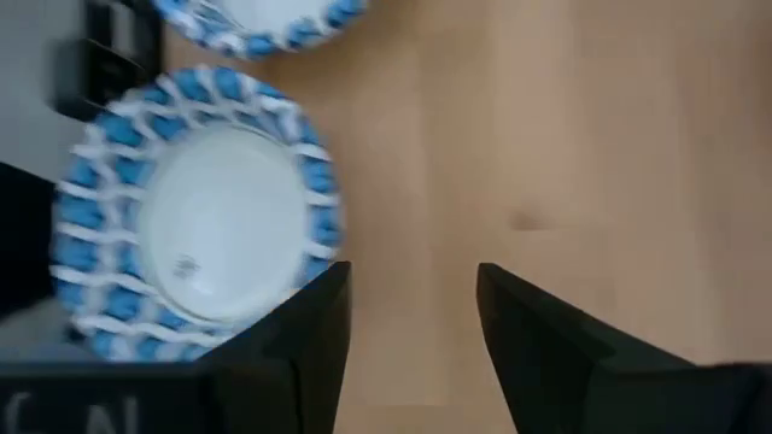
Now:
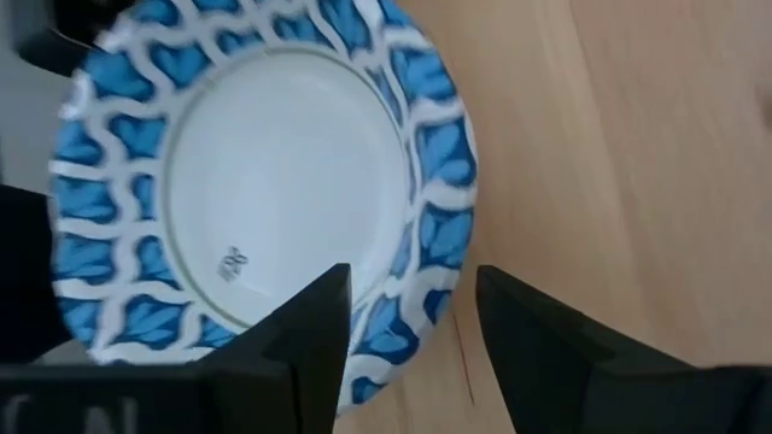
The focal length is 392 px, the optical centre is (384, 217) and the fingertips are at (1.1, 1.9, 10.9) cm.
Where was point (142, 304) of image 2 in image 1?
[116, 290]
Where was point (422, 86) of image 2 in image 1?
[313, 182]
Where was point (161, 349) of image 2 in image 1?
[127, 322]
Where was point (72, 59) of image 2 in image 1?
[88, 113]
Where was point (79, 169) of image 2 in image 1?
[81, 190]
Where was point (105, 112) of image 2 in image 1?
[108, 153]
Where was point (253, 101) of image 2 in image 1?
[218, 159]
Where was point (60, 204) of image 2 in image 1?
[63, 212]
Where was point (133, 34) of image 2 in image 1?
[137, 107]
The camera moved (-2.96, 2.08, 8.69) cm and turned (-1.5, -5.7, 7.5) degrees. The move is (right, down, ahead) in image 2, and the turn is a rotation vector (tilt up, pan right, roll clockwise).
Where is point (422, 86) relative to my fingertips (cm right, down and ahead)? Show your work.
In image 1: (313, 182)
Lens distortion: small
Corrected for the turn = (313, 182) rotated by (1.5, 5.7, -7.5) degrees = (348, 179)
Parallax in y = 179 - 86 = 93 px
Pixels from centre = 179 - 217 = -38 px
Depth = (focal length * move down - pixels from centre * move ahead) / parallax = (392 * 2.08 - (-38) * 8.69) / 93 = (815.36 - (-330.22)) / 93 = 1145.58 / 93 = 12.3 cm
Right of the camera = (x - centre x) * depth / focal length = (422 - 384) * 12.3 / 392 = 1.2 cm
Down from the camera = (y - centre y) * depth / focal length = (86 - 217) * 12.3 / 392 = -4.1 cm
Offset = (right, down, depth) - fingertips = (1.2, -4.1, 12.3) - (1.1, 1.9, 10.9) = (0.1, -6.0, 1.4) cm
Would the fingertips close on that exact spot? no
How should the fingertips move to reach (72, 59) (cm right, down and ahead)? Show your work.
In image 1: (88, 113)
Lens distortion: small
Corrected for the turn = (88, 113) rotated by (1.5, 5.7, -7.5) degrees = (133, 144)
Parallax in y = 144 - 59 = 85 px
Pixels from centre = 144 - 217 = -73 px
Depth = (focal length * move down - pixels from centre * move ahead) / parallax = (392 * 2.08 - (-73) * 8.69) / 85 = (815.36 - (-634.37)) / 85 = 1449.73 / 85 = 17.1 cm
Right of the camera ≈ -13.8 cm
Down from the camera ≈ -7.0 cm
Offset = (right, down, depth) - fingertips = (-13.8, -7.0, 17.1) - (1.1, 1.9, 10.9) = (-14.9, -8.9, 6.2) cm
Would the fingertips close on that exact spot? no
